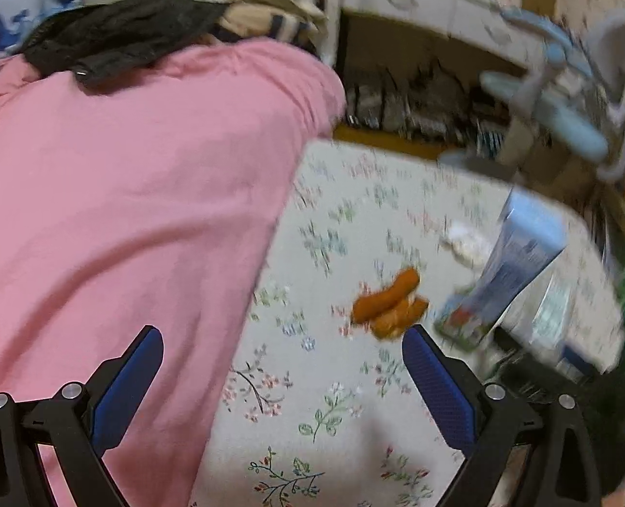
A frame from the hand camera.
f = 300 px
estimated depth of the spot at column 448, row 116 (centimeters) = 129.7
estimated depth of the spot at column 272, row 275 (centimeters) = 24.4
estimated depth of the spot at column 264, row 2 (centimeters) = 66.2
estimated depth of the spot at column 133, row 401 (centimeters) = 7.4
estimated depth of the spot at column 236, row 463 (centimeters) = 14.7
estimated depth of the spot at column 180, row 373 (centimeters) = 16.6
